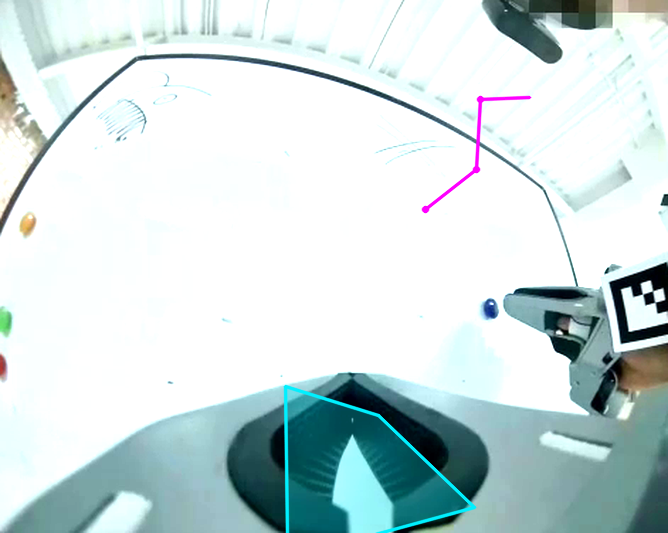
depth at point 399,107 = 38.0 cm
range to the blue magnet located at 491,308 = 24.8 cm
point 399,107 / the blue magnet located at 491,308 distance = 42.6 cm
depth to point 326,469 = 7.8 cm
